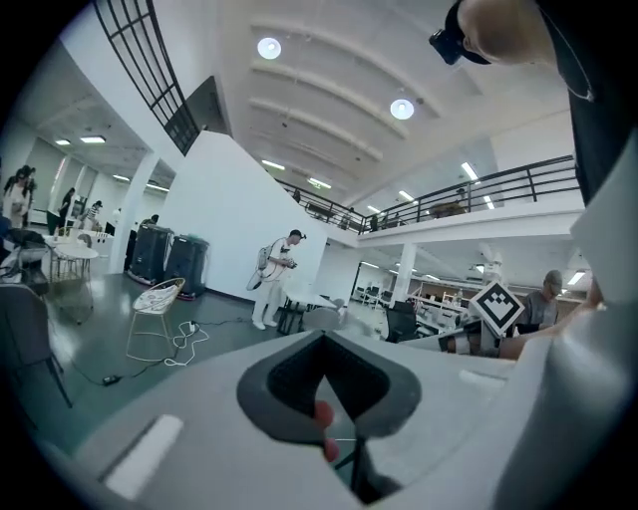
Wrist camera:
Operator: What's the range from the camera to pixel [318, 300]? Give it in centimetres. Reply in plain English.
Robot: Pixel [318, 300] sits about 209 cm away.
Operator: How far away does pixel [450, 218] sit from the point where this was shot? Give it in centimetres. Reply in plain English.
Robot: I'd estimate 221 cm.
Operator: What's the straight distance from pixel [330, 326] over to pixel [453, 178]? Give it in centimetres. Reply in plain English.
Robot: The distance is about 618 cm.
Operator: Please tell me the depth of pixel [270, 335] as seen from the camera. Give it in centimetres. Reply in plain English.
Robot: About 200 cm.
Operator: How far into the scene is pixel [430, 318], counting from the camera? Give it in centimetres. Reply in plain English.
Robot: The depth is 229 cm.
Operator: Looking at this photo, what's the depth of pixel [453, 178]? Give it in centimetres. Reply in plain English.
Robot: 388 cm, roughly.
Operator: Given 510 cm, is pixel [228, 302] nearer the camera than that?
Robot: yes
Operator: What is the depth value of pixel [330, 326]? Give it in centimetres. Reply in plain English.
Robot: Close to 161 cm.
